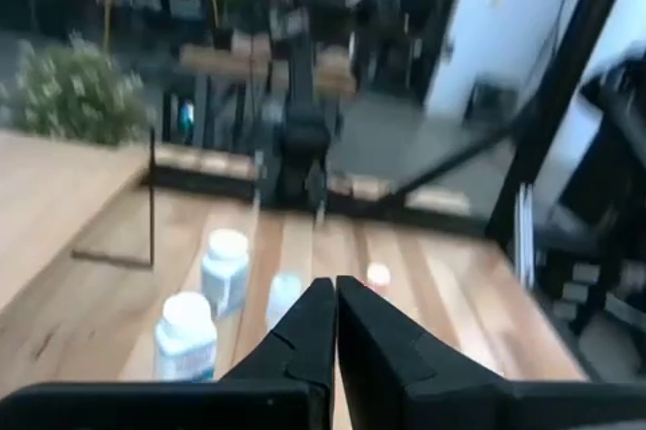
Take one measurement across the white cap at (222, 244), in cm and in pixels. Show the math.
True span ≈ 4.2 cm
Edge pixels: (208, 244), (247, 244)
Apparent span = 247 − 208 = 39 px
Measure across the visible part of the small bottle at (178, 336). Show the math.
True span ≈ 5.1 cm
Edge pixels: (155, 336), (216, 336)
Apparent span = 216 − 155 = 61 px
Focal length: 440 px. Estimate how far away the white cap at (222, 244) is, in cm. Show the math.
Depth = focal length × true span / apparent span = 440 × 4.2 / 39 = 47.4 cm
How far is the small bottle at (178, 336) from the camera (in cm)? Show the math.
Depth = focal length × true span / apparent span = 440 × 5.1 / 61 = 36.8 cm
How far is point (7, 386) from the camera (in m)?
0.370
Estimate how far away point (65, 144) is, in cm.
46.5
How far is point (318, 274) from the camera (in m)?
0.590
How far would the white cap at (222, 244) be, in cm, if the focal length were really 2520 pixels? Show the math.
Depth = focal length × true span / apparent span = 2520 × 4.2 / 39 = 271.4 cm
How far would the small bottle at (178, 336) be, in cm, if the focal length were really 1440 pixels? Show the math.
Depth = focal length × true span / apparent span = 1440 × 5.1 / 61 = 120.4 cm
